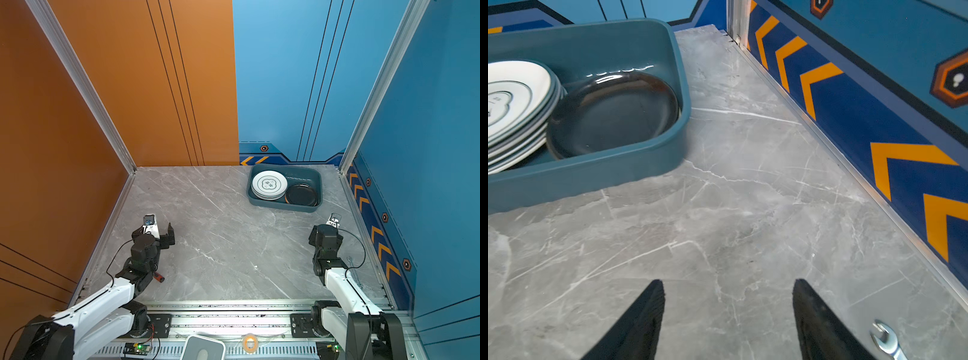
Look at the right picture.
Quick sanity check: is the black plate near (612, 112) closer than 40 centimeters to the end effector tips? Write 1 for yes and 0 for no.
1
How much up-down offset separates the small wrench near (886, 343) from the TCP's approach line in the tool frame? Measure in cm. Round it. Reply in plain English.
In the eye-in-hand camera, the up/down gap between the gripper's aim and the small wrench near (886, 343) is 10 centimeters down.
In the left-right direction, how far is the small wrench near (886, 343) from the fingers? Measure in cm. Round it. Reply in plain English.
The lateral move that lines the hand up with the small wrench near (886, 343) is 13 centimeters right.
